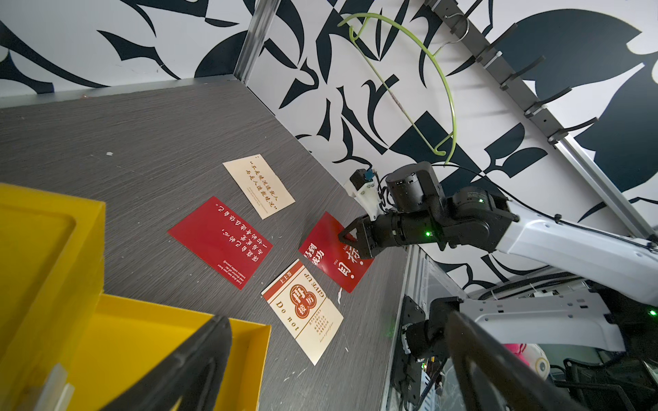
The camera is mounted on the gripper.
How far back from the lens is the red postcard at pixel (218, 236) in cm?
Answer: That's 39.8 cm.
Give me the longest visible dimension of the red postcard at pixel (218, 236). Answer in cm.
Answer: around 14.1 cm
How much is the width of the red postcard at pixel (218, 236) in cm?
Answer: Somewhere near 9.6 cm.
